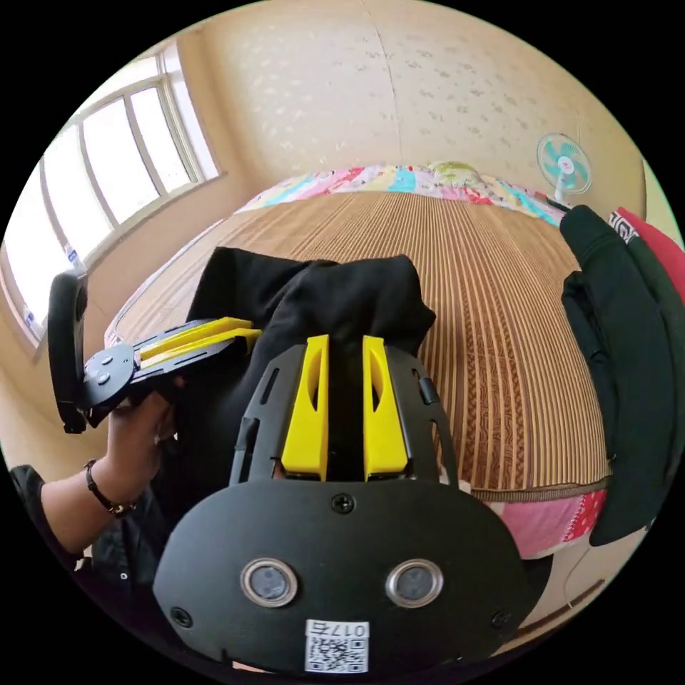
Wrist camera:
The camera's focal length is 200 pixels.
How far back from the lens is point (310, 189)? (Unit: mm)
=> Estimated at 868 millimetres.
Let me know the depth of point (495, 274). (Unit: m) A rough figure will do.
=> It's 0.28 metres away.
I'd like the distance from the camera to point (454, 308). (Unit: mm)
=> It's 247 millimetres away.
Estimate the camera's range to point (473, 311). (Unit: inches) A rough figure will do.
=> Around 9 inches.
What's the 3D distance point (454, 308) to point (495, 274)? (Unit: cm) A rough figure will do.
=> Somewhere around 14 centimetres.
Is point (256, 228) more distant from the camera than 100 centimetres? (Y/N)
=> N
